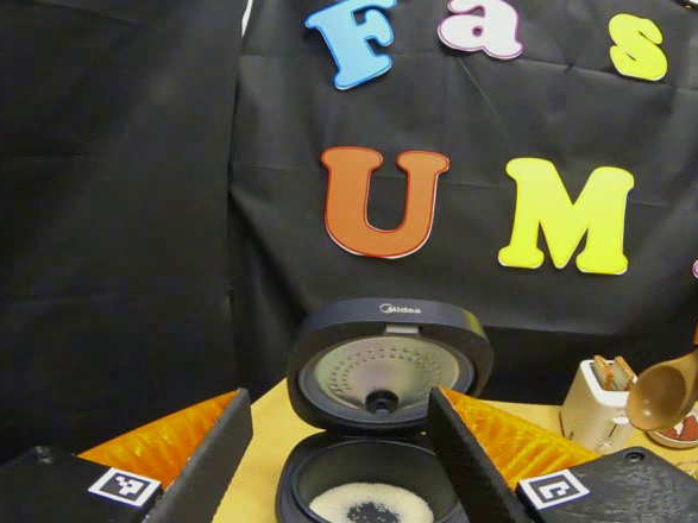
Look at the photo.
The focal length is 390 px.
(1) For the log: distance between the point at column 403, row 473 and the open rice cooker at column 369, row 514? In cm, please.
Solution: roughly 8.2cm
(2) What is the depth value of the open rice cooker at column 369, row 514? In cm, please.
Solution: Roughly 39.7cm from the viewpoint.
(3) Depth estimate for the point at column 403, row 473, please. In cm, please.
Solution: It's roughly 42.5cm from the lens.
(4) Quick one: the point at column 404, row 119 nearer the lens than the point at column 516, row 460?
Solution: no
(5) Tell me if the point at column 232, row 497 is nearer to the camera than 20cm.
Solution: no
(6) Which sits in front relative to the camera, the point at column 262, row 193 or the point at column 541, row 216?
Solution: The point at column 541, row 216.
